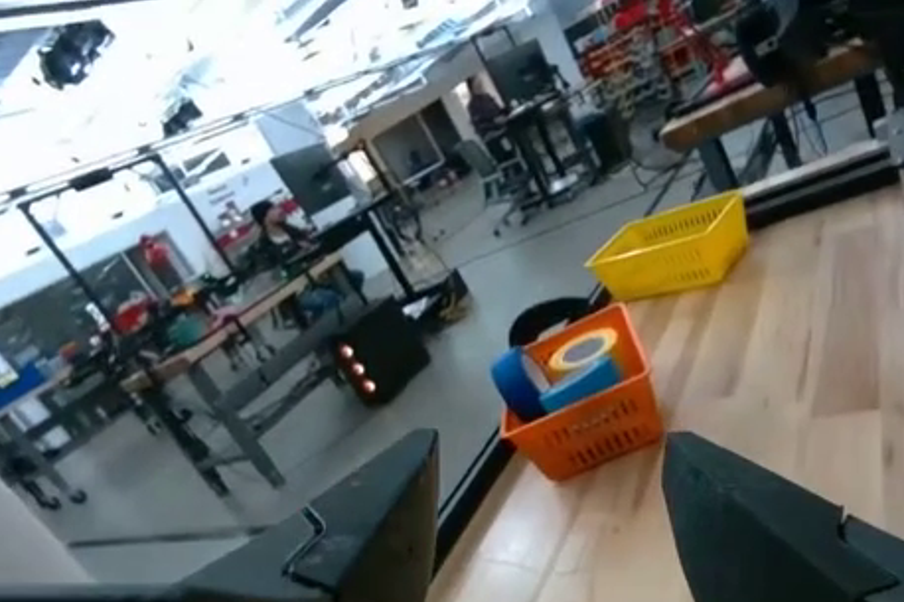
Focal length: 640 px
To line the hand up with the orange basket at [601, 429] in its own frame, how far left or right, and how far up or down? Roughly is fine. 51 mm to the right, 130 mm down
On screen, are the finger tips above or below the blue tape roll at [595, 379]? below
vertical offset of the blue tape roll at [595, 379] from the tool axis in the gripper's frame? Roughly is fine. 108 mm down
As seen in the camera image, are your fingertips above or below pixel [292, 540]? above
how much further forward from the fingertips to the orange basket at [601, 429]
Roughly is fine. 280 mm
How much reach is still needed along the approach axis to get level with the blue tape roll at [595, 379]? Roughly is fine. 310 mm
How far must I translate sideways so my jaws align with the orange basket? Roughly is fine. 51 mm to the right
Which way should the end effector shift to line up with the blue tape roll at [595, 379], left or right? right
